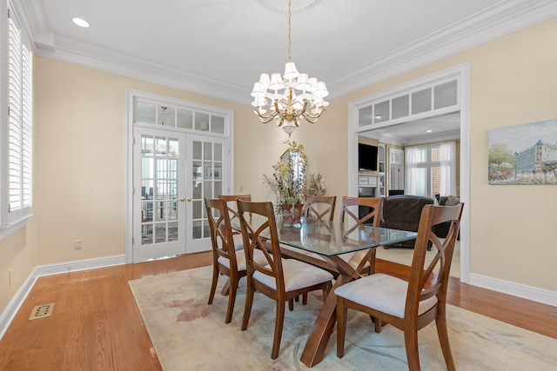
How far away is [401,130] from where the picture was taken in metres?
8.02

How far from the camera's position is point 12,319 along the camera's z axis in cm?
221

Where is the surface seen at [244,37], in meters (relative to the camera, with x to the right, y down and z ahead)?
(-0.42, -1.79, 3.29)

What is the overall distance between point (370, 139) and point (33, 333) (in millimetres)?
8079

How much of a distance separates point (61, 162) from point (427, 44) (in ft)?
15.6

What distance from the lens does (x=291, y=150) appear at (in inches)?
199

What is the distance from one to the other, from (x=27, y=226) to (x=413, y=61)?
16.4 feet

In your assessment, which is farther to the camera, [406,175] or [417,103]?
[406,175]

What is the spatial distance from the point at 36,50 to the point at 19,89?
1098 mm

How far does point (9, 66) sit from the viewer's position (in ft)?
7.01

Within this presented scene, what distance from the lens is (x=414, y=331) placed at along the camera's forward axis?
132 cm

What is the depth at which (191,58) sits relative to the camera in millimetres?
3789

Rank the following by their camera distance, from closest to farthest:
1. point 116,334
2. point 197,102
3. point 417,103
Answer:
point 116,334 < point 417,103 < point 197,102

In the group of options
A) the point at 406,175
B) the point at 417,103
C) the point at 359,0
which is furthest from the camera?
the point at 406,175

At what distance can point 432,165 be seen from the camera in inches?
343

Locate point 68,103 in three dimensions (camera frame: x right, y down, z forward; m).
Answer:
(-2.64, -1.03, 3.41)

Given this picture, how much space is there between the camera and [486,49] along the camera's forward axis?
116 inches

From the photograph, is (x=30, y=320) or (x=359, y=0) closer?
(x=30, y=320)

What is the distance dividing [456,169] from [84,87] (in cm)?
912

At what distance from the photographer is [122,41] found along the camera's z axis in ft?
11.0

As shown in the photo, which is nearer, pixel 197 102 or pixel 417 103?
pixel 417 103

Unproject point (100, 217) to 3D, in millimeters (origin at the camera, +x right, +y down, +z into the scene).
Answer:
(-2384, 431, 3633)

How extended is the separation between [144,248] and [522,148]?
4.75 metres
